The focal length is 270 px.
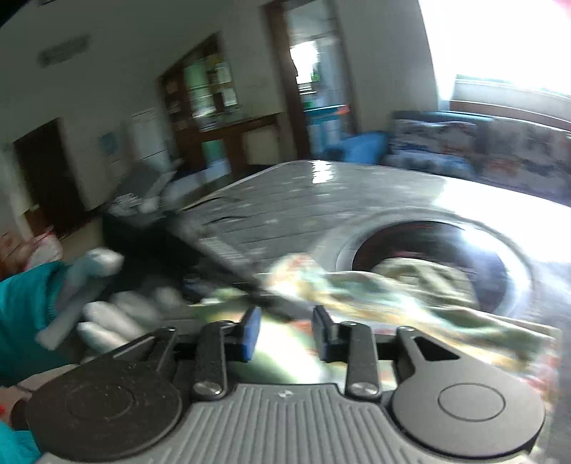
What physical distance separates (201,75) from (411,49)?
3151mm

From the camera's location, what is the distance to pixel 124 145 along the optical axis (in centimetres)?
370.0

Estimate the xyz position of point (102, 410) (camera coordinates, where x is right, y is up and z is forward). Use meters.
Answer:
(-0.040, -0.036, 0.040)

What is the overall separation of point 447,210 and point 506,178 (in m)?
1.398

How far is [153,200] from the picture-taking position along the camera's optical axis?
198 millimetres

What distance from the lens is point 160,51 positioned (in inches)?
127.41

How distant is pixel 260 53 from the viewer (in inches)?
95.17

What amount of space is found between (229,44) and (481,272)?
3613 mm

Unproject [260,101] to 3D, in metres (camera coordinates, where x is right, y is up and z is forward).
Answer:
(-0.292, 1.720, 2.807)

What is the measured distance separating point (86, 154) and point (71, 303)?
468.4 centimetres

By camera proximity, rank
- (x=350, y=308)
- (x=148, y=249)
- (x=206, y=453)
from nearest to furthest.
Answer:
(x=206, y=453) → (x=148, y=249) → (x=350, y=308)

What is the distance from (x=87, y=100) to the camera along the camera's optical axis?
294.1cm

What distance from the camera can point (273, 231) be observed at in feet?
1.452

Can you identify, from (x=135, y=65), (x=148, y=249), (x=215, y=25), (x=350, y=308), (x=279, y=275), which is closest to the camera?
(x=148, y=249)

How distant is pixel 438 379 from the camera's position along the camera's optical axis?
2.10 inches

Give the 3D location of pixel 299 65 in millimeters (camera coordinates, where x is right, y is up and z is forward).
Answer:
(155, 2020, 2453)

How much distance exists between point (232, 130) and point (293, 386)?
3.180m

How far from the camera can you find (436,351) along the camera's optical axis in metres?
0.071

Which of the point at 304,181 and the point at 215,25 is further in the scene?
the point at 215,25

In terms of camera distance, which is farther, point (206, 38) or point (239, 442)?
point (206, 38)

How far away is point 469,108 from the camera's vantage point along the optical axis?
1.510 metres

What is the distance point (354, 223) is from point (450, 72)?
2.424 metres

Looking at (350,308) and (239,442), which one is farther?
(350,308)
